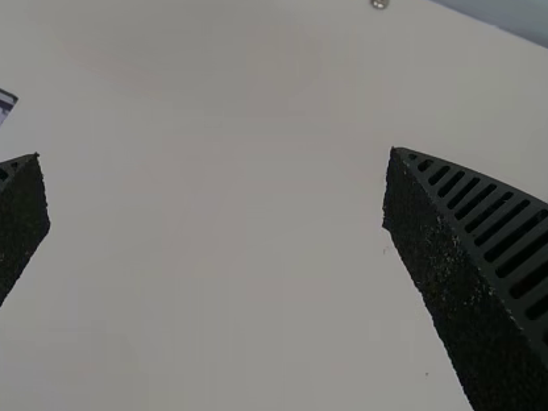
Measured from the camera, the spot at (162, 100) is 13.5 inches away.
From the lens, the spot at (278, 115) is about 13.7 inches away.
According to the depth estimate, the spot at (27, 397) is 11.6 inches from the camera.
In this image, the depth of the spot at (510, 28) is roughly 16.6 inches.
